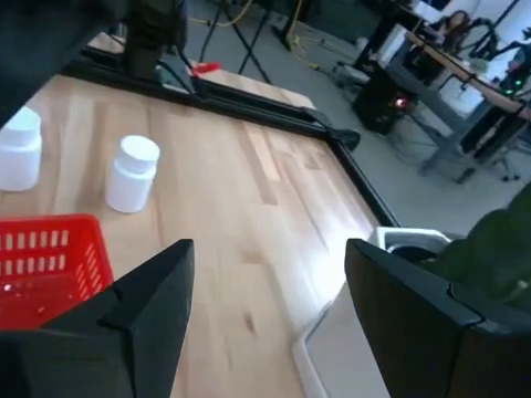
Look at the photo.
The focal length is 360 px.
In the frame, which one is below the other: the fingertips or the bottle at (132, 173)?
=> The fingertips
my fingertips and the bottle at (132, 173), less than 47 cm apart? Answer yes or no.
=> Yes
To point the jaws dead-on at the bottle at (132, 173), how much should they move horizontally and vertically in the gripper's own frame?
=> Left: 11.5 cm, down: 4.0 cm
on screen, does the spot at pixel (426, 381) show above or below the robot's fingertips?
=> Below
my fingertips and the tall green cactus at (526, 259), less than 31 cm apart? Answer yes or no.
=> Yes
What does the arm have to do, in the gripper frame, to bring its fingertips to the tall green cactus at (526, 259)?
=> Right: 14.4 cm, down: 4.6 cm, forward: 7.6 cm
